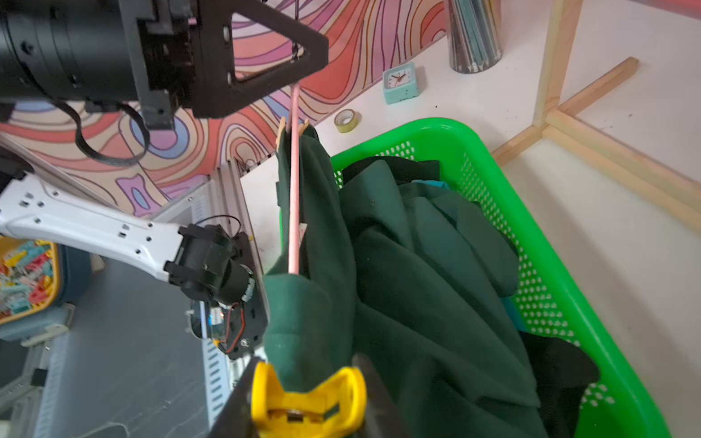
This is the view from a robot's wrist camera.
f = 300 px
camera to point [179, 234] longer than camera to the yellow clothespin near [314, 420]?
(A) Yes
(B) No
Answer: A
Now find how far the yellow clothespin near [314, 420] is from point [68, 304].
(A) 80.7 cm
(B) 134.7 cm
(C) 48.3 cm
(D) 28.9 cm
Answer: A
Looking at this photo, what's the depth of point [651, 131]?
(A) 41.3 cm
(B) 18.9 cm
Answer: A
Okay, point [495, 210] versus point [405, 338]: which one's closer to the camera?
(A) point [405, 338]
(B) point [495, 210]
Answer: A
dist point [596, 41] to point [495, 210]?
(A) 36.4 cm
(B) 79.6 cm
Answer: A
Of point [596, 41] and point [68, 304], which sits deeper in the scene?
(A) point [596, 41]
(B) point [68, 304]
Answer: B
i need the depth for point [55, 260]
(A) 32.8 cm
(B) 51.9 cm
Answer: B
